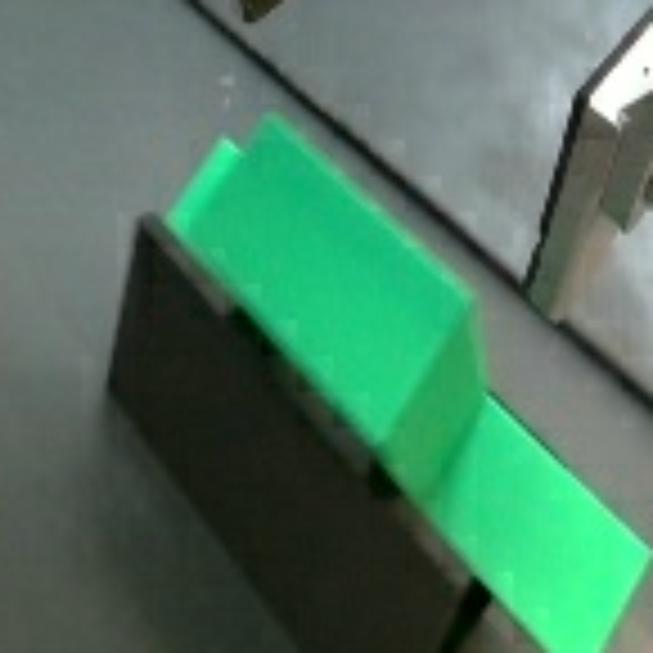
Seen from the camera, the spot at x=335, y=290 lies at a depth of 151mm.
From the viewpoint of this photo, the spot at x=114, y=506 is 203mm away.
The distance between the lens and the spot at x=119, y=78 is 385mm.
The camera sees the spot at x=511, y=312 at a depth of 373mm.
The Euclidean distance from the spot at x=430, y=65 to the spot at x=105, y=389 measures 287mm.
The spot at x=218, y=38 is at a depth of 484mm.
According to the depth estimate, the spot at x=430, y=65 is 440mm from the camera.
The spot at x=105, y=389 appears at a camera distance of 231mm.
